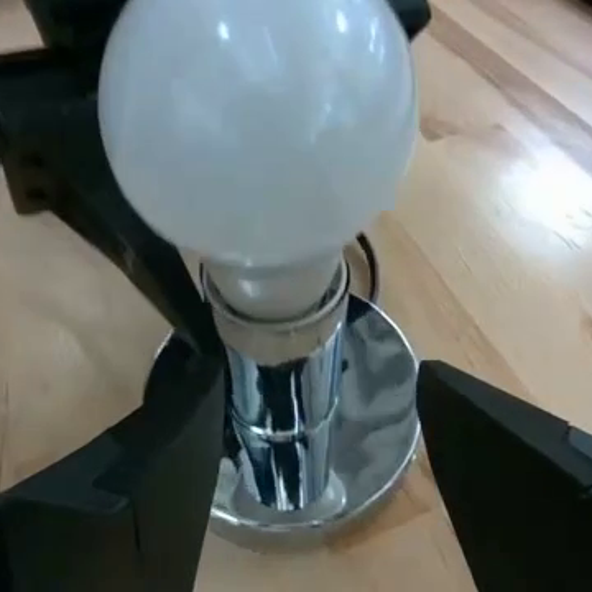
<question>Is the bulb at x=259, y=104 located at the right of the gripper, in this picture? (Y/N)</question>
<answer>N</answer>
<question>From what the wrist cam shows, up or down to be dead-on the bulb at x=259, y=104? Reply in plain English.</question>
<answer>The answer is up.</answer>
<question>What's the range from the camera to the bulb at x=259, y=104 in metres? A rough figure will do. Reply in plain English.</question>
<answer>Roughly 0.07 m.</answer>
